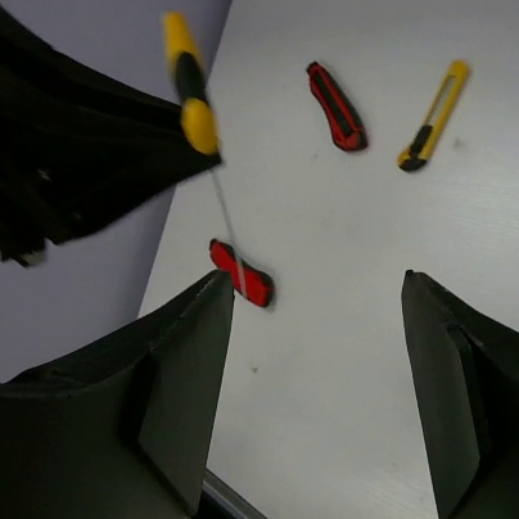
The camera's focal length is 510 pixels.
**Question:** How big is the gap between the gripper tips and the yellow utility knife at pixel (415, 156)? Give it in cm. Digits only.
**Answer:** 40.5

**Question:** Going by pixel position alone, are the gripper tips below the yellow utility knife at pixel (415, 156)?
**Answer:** yes

